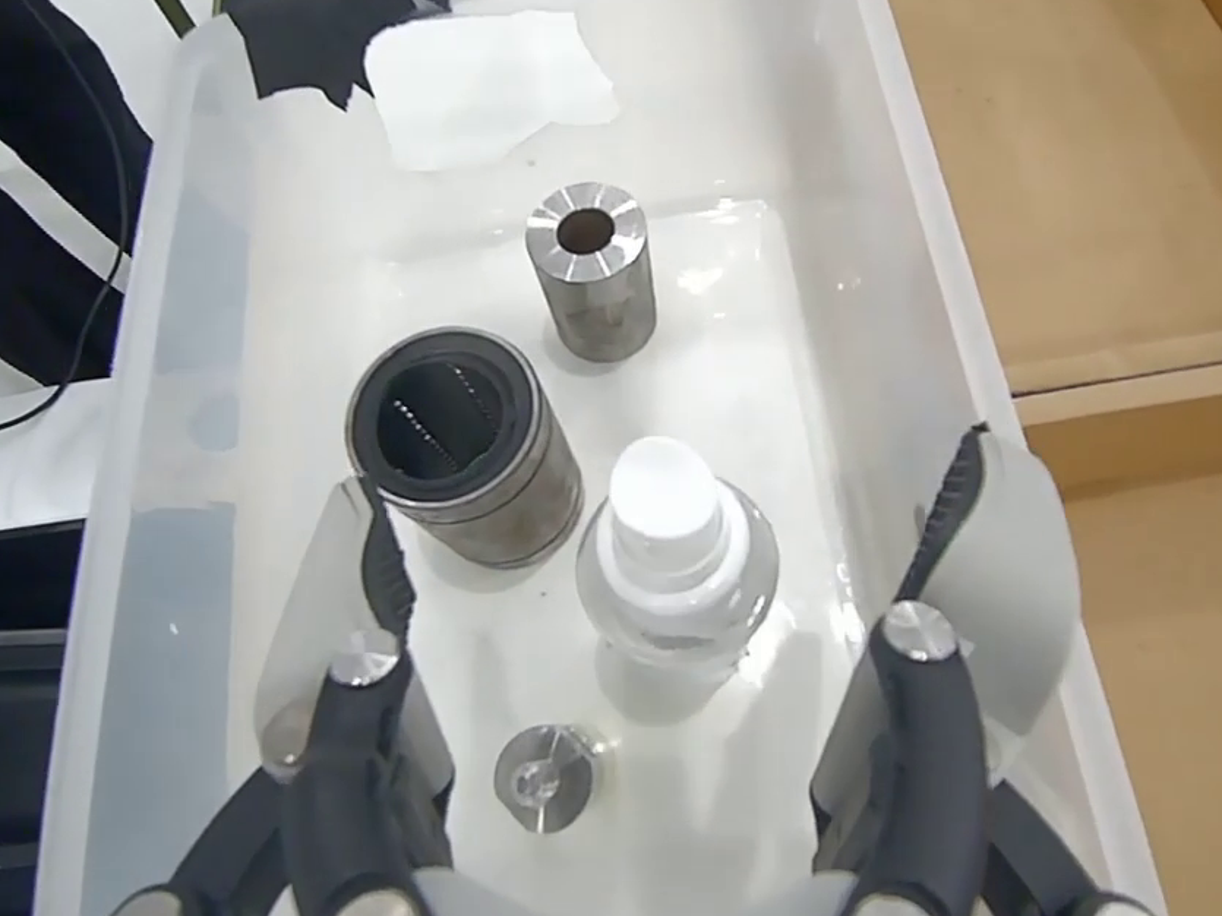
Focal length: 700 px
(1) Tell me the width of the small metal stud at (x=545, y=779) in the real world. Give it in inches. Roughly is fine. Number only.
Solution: 1
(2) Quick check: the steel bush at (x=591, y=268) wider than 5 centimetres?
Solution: no
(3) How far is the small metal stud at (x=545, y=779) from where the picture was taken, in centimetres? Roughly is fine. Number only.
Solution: 16
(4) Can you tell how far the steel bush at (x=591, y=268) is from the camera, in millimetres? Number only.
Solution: 212
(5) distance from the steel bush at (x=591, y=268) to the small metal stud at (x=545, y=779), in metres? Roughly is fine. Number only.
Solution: 0.14
